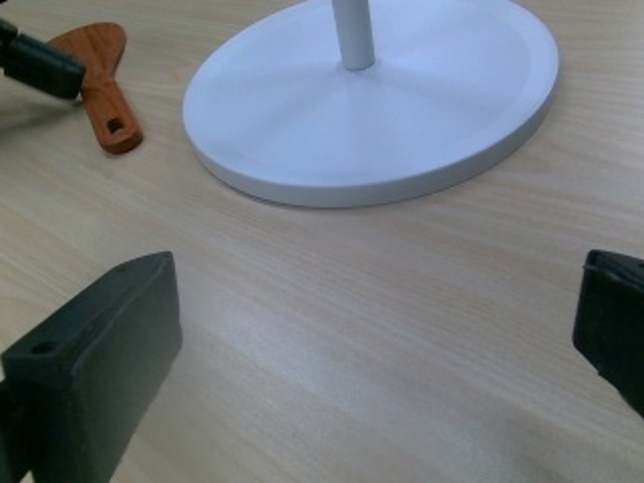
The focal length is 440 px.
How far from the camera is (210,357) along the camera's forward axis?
0.157m

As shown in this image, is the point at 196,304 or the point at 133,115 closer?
the point at 196,304

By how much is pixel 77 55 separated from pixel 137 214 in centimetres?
21.0

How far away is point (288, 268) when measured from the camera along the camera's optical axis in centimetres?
17.6

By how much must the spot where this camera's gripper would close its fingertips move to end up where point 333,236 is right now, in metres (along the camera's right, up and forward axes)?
(-0.008, 0.009, 0.070)

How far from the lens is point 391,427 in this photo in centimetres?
12.9

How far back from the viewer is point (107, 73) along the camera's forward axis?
0.314 meters

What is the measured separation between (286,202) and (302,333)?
0.065 meters

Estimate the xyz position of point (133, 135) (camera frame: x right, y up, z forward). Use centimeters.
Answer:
(-10.7, 6.0, 25.3)

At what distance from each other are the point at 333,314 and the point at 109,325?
0.327ft

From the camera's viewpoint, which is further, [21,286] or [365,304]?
[21,286]

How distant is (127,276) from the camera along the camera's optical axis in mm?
79

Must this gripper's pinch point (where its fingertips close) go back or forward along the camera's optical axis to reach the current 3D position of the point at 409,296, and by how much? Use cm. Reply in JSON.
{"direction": "forward", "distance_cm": 4.5}

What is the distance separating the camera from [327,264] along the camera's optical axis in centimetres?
17.3

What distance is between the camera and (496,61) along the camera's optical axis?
0.725 feet

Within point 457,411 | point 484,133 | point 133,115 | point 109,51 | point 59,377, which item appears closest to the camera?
point 59,377

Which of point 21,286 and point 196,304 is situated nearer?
point 196,304

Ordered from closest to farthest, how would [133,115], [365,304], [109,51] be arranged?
[365,304] → [133,115] → [109,51]

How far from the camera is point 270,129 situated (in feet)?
0.727

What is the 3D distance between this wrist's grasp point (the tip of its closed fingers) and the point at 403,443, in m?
0.055

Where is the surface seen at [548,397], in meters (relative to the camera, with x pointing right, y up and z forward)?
(0.067, -0.046, 0.126)

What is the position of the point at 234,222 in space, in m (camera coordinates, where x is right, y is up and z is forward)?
(-0.039, 0.009, 0.199)

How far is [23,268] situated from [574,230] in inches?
9.37

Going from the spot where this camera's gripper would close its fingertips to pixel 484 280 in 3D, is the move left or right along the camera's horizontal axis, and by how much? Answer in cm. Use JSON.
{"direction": "right", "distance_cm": 4.5}

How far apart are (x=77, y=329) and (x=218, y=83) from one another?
22.8 centimetres

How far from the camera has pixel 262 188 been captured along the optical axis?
199 mm

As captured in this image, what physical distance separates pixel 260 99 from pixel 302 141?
5.1cm
